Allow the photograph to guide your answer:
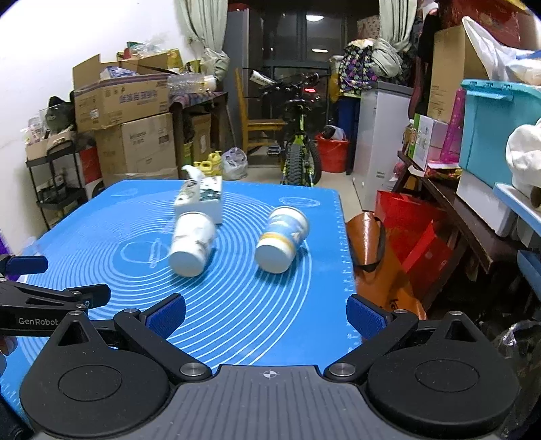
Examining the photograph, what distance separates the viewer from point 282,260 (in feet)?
1.068

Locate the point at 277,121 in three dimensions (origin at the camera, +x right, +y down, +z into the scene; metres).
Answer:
(0.063, -1.036, 2.072)

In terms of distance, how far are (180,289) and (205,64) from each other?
1925 millimetres

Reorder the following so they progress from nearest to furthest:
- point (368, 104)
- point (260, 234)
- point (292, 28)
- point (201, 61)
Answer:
point (260, 234), point (368, 104), point (201, 61), point (292, 28)

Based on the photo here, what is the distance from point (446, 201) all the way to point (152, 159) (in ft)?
4.254

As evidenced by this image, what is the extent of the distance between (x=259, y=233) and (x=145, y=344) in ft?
1.239

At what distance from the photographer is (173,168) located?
136.6cm

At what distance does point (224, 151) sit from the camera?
201.8 centimetres

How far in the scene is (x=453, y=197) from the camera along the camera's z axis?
59.7cm

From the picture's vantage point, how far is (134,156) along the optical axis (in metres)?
1.045

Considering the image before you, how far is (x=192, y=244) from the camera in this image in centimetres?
32.1

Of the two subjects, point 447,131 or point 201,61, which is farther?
point 201,61

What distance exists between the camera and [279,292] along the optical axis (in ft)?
1.043

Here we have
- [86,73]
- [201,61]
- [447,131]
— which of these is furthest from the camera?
[201,61]

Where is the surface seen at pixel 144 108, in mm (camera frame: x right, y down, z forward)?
(-619, -636, 1016)

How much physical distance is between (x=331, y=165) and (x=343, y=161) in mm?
109

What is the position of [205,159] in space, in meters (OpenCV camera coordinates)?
(-0.481, -0.579, 1.771)

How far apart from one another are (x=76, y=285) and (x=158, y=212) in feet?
0.814

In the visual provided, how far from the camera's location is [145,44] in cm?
130.1

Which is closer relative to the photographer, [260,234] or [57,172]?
[260,234]

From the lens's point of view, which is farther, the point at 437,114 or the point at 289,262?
the point at 437,114

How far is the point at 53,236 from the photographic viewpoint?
1.378ft

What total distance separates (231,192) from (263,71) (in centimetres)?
275.3
